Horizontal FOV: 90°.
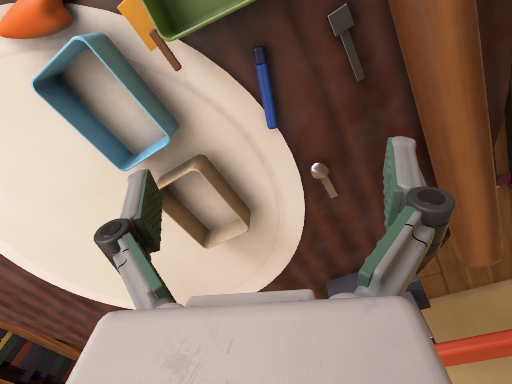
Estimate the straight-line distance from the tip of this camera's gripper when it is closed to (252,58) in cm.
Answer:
19.0

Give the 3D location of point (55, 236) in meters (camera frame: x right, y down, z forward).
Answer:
(-0.364, 0.081, 0.468)

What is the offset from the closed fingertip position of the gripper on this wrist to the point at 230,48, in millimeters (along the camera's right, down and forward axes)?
(-33, -145, 126)

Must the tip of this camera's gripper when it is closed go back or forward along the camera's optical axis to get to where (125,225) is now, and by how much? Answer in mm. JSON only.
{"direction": "back", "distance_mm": 43}

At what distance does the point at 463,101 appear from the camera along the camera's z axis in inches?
10.24

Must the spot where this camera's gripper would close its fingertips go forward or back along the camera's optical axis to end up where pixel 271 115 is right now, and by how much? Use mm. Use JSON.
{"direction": "forward", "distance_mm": 159}

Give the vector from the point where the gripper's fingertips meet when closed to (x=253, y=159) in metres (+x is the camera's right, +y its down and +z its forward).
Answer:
(-0.009, -0.032, 0.201)

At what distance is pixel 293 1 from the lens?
0.26 m

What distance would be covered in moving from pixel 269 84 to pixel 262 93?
0.042ft

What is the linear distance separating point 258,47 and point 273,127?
91mm

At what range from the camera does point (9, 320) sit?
68.0 centimetres

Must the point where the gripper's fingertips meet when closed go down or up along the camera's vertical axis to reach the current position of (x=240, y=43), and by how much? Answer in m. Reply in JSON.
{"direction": "up", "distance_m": 0.149}

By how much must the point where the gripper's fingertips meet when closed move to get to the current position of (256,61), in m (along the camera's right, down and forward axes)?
(-0.005, -0.129, 0.124)

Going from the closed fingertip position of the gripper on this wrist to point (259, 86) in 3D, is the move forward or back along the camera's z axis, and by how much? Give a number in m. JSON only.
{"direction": "forward", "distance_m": 0.149}

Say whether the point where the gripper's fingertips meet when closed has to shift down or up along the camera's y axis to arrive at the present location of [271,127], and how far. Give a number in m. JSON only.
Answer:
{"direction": "up", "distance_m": 0.068}

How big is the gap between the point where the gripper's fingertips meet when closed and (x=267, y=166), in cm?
21.1

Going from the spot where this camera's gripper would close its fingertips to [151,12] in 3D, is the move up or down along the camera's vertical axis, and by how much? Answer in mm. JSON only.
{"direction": "up", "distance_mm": 148}

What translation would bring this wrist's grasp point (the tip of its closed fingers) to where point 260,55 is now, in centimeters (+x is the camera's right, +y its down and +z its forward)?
(0.0, -13.4, 11.9)

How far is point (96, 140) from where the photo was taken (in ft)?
1.04
